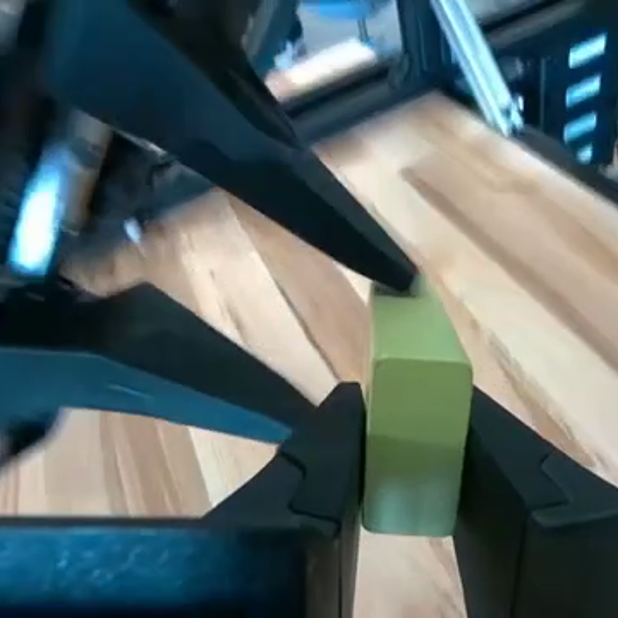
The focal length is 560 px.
Q: Measure the width of the green block from the image. I need it in mm.
A: about 15 mm
Q: Distance of the green block from the lens in mm?
A: about 81 mm
